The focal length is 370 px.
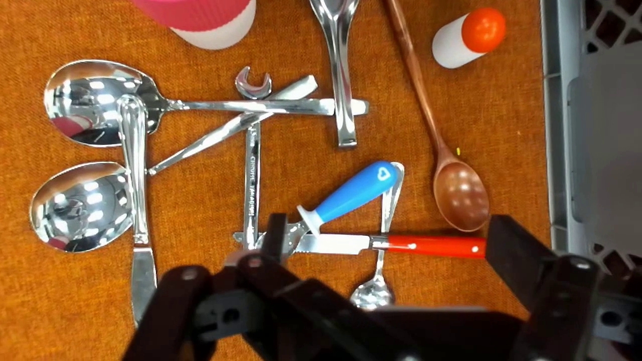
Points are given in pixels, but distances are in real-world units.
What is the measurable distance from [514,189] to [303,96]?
0.206 m

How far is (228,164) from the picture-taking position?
30.3 centimetres

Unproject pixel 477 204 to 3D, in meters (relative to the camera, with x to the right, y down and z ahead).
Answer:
(0.132, 0.019, 0.313)

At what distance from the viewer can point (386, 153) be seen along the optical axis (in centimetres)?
31.8

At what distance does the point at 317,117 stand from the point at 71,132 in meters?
0.185

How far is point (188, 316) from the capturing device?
0.091m

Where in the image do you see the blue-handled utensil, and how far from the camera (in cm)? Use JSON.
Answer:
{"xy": [351, 198], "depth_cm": 30.4}

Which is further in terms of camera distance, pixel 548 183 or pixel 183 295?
pixel 548 183

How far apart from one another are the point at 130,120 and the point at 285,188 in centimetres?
12.8

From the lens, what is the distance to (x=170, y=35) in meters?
0.287

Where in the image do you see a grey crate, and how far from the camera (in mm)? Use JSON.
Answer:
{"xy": [609, 150], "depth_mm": 277}

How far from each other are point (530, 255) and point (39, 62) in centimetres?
34.8

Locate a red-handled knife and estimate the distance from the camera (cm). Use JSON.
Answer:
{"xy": [436, 245], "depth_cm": 31.5}

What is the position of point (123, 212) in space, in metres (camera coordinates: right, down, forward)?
(-0.151, 0.023, 0.281)

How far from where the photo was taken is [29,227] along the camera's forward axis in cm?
29.2

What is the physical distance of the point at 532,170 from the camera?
0.331 metres

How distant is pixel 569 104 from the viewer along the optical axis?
12.29 inches

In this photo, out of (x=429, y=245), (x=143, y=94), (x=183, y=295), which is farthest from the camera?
(x=429, y=245)

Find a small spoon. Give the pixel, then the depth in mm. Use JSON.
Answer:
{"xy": [373, 293], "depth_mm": 327}

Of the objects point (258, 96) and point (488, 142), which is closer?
point (258, 96)

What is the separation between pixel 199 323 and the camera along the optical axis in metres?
0.100
